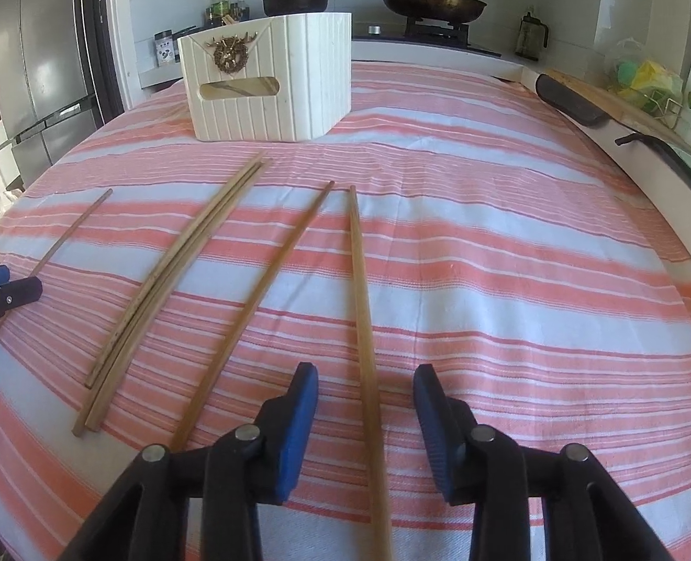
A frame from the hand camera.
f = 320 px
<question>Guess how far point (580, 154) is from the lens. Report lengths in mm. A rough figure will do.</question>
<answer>300</answer>
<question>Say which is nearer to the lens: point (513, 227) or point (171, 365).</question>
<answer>point (171, 365)</answer>
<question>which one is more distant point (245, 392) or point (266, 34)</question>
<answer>point (266, 34)</answer>
